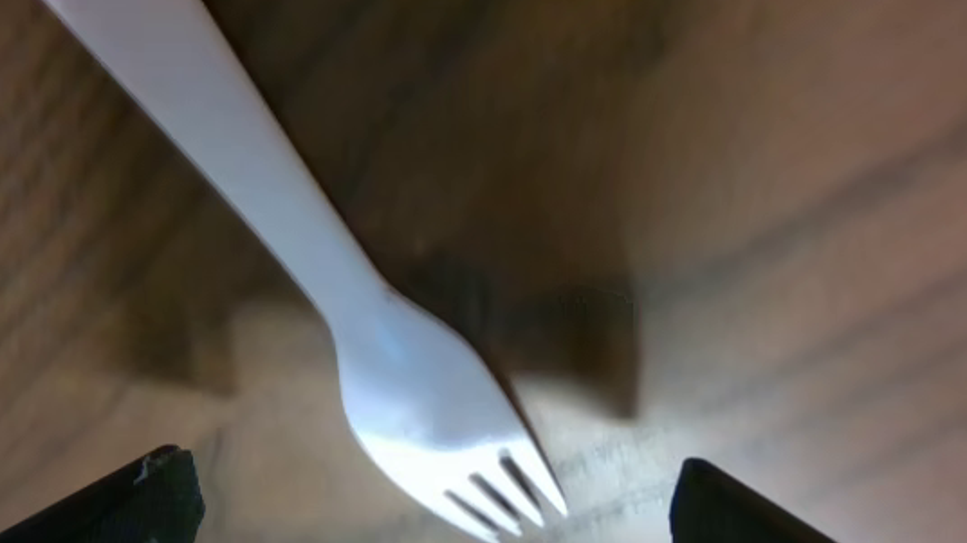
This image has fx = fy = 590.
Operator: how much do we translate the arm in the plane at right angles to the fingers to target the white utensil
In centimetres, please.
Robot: right 0.2, then up 0.2
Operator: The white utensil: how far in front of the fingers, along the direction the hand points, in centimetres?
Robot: 1.6
